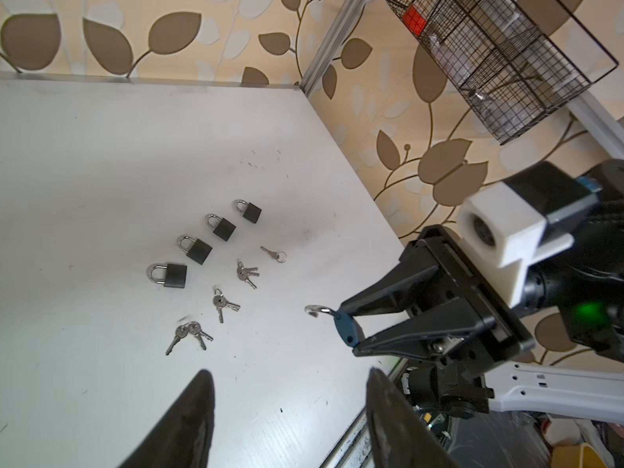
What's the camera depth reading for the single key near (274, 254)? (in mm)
499 millimetres

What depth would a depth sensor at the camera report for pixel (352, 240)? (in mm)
632 millimetres

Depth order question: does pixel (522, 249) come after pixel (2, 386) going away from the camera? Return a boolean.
false

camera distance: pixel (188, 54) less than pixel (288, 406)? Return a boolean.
false

